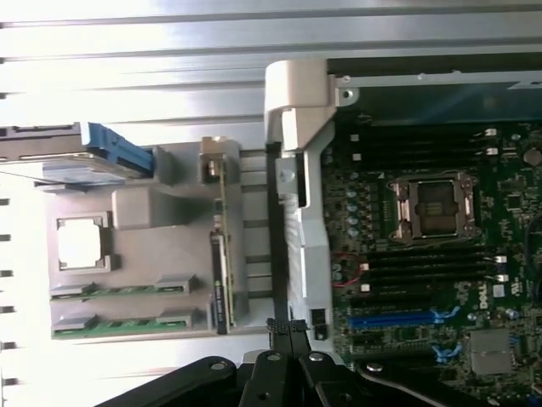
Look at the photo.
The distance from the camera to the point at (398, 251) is 359mm.
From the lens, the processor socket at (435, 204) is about 362mm away.
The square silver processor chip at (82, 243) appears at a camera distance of 351mm.
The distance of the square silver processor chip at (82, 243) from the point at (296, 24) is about 342mm.
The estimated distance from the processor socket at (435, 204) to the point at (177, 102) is 309mm.
